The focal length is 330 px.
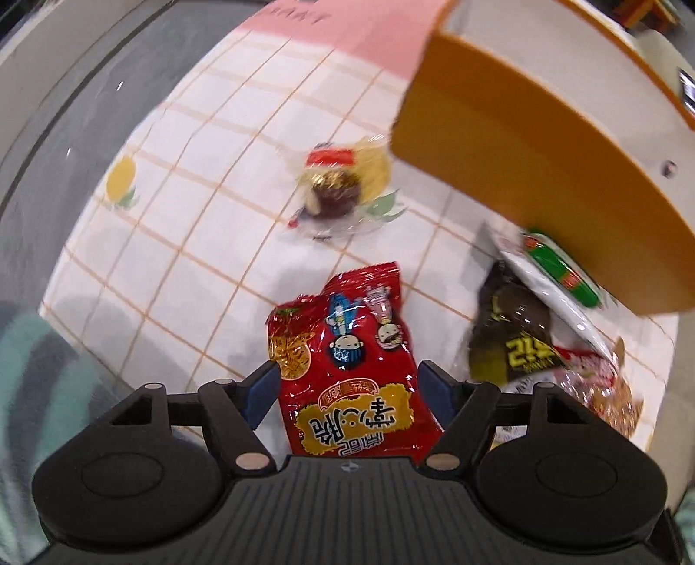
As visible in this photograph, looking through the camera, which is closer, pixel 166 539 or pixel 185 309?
pixel 166 539

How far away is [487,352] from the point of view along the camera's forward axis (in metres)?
0.177

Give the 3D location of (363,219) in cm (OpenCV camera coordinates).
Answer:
(0.8, -4.7, 20.9)

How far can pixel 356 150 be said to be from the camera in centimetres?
21.6

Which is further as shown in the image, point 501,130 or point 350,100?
point 350,100

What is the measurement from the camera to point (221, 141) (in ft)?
0.676

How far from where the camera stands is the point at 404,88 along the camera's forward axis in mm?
230

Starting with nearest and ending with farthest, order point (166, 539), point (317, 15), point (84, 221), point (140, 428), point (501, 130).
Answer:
point (166, 539) < point (140, 428) < point (501, 130) < point (84, 221) < point (317, 15)

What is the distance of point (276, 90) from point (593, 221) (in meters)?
0.251

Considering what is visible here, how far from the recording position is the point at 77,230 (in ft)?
0.608

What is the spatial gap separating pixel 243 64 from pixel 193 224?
15.5 centimetres

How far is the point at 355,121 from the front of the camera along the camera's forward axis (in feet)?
0.721

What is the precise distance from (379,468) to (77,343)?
9.28 inches

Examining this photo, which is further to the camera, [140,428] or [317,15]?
[317,15]

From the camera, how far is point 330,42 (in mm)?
233

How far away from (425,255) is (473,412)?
0.141 m

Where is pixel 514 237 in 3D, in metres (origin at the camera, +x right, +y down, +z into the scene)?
(0.123, -0.041, 0.220)

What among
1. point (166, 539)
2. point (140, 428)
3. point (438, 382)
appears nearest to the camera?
point (166, 539)

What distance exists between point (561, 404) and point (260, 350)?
0.530ft

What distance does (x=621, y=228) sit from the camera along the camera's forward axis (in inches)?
5.92

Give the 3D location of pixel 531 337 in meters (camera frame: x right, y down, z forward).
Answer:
(0.105, 0.027, 0.166)

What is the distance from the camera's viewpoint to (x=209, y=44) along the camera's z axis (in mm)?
228

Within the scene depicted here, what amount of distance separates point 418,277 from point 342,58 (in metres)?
0.202
